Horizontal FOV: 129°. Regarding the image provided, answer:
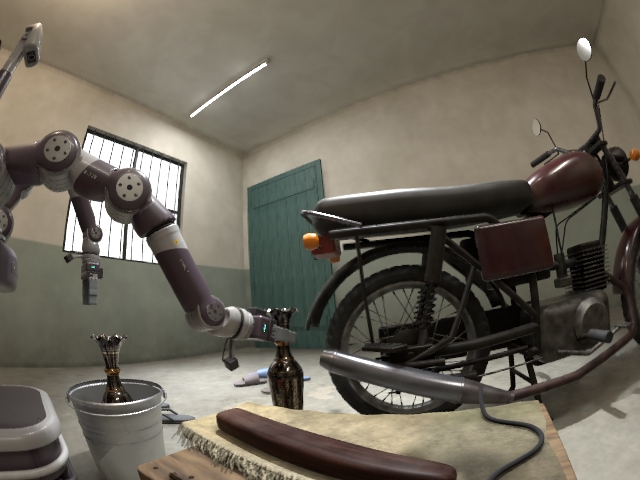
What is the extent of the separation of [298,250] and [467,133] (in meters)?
2.16

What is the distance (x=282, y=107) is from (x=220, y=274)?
2.10 metres

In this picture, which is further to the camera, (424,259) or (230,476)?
(424,259)

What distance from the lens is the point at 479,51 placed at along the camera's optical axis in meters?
2.16

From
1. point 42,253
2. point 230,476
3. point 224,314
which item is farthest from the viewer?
point 42,253

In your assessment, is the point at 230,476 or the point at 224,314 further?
the point at 224,314

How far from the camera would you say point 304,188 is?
3195mm

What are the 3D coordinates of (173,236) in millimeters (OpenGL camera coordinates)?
(-265, 6, -467)

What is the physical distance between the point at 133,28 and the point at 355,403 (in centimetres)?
296.4

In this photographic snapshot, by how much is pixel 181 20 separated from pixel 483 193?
249.8 cm

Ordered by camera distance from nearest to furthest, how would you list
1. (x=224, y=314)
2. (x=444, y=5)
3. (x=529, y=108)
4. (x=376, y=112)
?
(x=224, y=314) → (x=444, y=5) → (x=529, y=108) → (x=376, y=112)

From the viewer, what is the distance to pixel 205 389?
141.9cm

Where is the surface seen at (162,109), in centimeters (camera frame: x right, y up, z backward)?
(-181.1, 150.0, -267.4)

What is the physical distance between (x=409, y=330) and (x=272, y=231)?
2.73 meters

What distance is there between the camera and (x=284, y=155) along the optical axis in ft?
11.52

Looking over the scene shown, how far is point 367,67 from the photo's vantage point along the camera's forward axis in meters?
2.50

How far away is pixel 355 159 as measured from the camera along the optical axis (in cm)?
296.3

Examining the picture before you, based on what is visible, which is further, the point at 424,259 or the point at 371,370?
the point at 424,259

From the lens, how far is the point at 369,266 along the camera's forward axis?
2.71 metres

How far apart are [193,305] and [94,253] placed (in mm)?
575

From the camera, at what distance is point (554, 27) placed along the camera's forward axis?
157.4 centimetres

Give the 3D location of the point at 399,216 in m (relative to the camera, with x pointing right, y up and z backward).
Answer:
(0.236, 0.070, -0.818)

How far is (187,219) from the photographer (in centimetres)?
292.9
